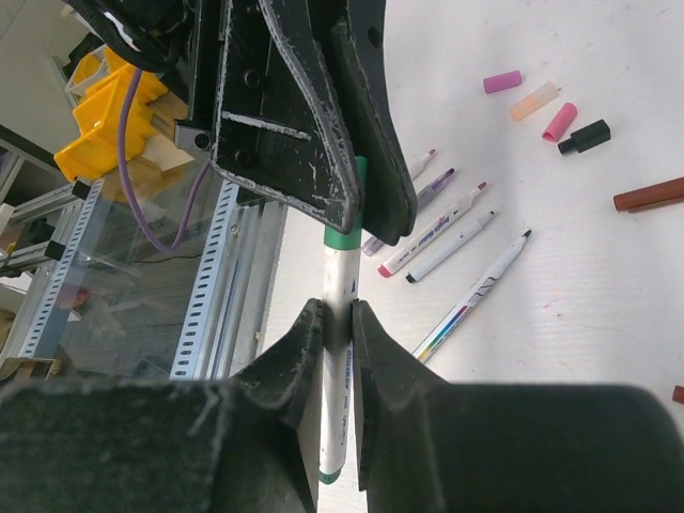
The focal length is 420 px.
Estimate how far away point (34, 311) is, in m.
0.68
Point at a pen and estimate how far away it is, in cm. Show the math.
Location: (456, 208)
Opposite edges: (381, 274), (486, 184)
Size in the image = √((486 − 381)² + (274 − 184)²) = 138 px
Physical size ≈ 11.2 cm
Distance = focal length × physical size ÷ size in the image = 420 × 11.2 ÷ 138 = 34.1 cm
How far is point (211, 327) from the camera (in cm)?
44.1
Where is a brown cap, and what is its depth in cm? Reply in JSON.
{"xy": [656, 197], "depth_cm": 26.3}
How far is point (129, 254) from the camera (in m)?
0.61
